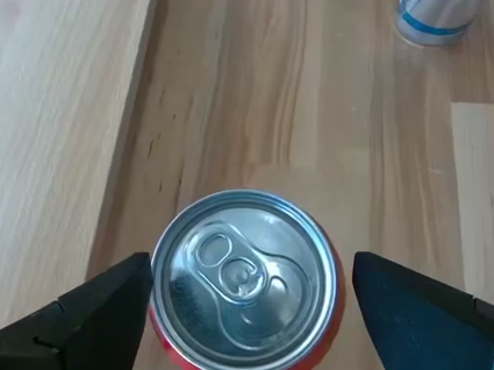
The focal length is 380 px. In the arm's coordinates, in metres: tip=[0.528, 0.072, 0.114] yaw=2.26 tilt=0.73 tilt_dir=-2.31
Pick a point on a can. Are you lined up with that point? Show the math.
Can: pixel (436, 15)
Where the gripper would land, going straight down: (256, 273)
Offset right in the picture ≈ 0.123 m
Offset up in the picture ≈ 0.187 m
Picture right, in the arm's axes = (cos(yaw), sin(yaw)) = (cos(2.26), sin(2.26)) = (-0.636, 0.772)
Picture up, in the arm's axes = (-sin(yaw), cos(yaw)) = (-0.772, -0.636)
Move = offset right · picture right + offset up · picture up = 0.123 · (-0.636, 0.772) + 0.187 · (-0.772, -0.636) = (-0.223, -0.024) m
Target = tip + move = (0.528, 0.072) + (-0.223, -0.024) = (0.305, 0.048) m
Length of the move = √((-0.223)² + (-0.024)²) = 0.224 m
Lined up (within 0.02 m)? 0.224 ≥ 0.02, so no
